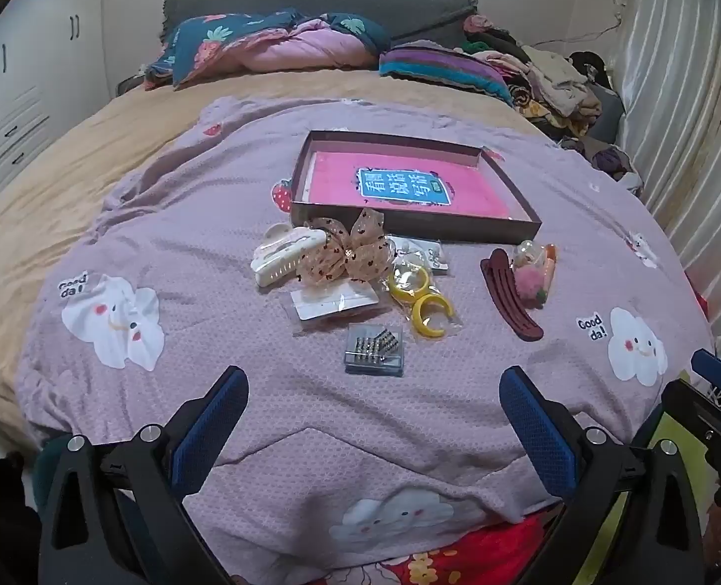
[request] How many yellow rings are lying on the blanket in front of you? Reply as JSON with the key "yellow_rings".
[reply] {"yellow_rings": 2}
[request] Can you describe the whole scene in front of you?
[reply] You are looking at a bed covered with a pale purple blanket decorated with smiling clouds. A shallow open box with a pink interior lies on it, with hair accessories and other small items in front. Bedding and a pile of clothes are at the far end, with white cabinets on the left and a curtain on the right.
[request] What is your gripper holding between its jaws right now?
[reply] Nothing, it's empty.
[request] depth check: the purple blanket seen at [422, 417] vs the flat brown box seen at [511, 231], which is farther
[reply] flat brown box
